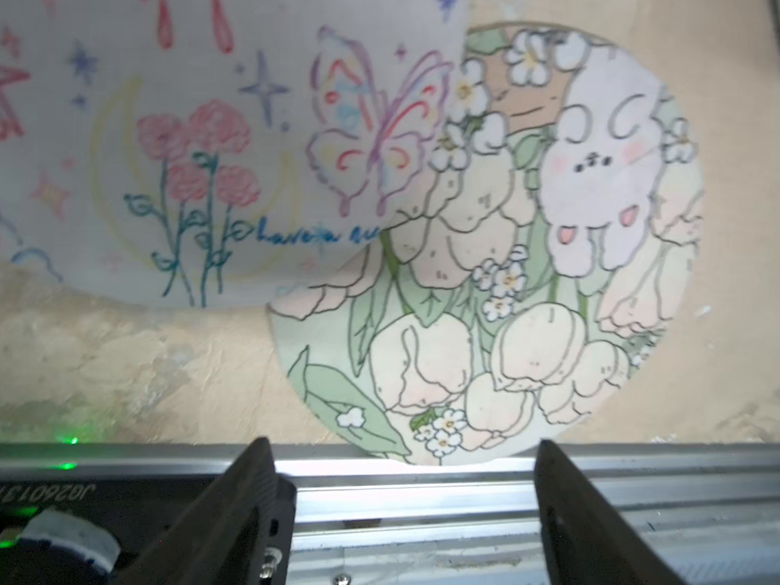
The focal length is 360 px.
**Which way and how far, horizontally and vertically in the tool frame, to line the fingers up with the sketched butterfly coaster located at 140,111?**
7.9cm to the left and 7.7cm up.

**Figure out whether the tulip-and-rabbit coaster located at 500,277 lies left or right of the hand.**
Right.

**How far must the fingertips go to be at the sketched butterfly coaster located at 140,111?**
Approximately 12.0cm.

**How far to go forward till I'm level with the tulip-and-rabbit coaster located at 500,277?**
Approximately 6.6cm.

